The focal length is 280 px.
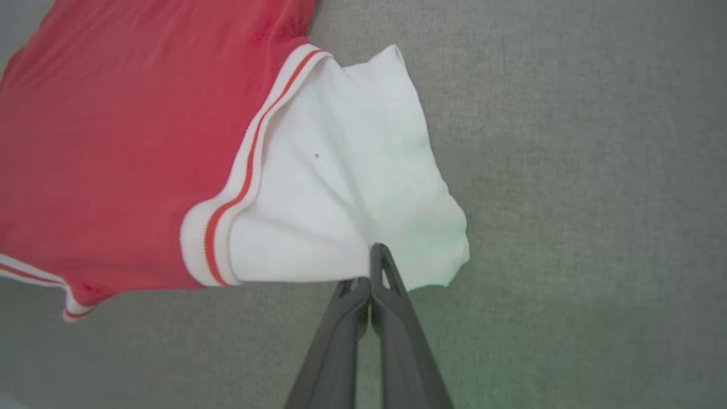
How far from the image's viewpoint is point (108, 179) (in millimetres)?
189

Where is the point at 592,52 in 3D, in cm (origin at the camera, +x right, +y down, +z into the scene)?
(13.7, -9.0, 15.9)

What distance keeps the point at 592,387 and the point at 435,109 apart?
153 millimetres

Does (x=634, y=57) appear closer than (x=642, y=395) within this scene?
No

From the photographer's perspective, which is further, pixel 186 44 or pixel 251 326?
pixel 186 44

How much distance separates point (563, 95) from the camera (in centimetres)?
15.2

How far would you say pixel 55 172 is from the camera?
20.4 cm

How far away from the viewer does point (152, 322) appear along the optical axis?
167mm

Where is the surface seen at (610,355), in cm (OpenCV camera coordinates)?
(10.8, 6.6, 11.7)

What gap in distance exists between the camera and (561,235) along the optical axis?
131 mm

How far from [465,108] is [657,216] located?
10.5 centimetres

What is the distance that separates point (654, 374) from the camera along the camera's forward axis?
0.11 meters

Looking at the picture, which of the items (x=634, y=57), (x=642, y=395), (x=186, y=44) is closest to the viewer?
(x=642, y=395)

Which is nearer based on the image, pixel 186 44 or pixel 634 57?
pixel 634 57

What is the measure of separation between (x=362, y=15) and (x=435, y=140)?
121mm

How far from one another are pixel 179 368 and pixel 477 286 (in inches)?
6.75

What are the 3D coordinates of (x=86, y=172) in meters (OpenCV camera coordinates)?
(-0.201, -0.022, 0.197)

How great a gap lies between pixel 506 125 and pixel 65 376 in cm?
32.6

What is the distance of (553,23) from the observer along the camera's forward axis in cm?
17.1

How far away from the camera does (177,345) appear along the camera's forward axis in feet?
0.53

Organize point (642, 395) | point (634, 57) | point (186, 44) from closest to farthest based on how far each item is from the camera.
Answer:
point (642, 395), point (634, 57), point (186, 44)

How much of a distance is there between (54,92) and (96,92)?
2.12 inches

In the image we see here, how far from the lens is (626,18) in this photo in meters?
0.17
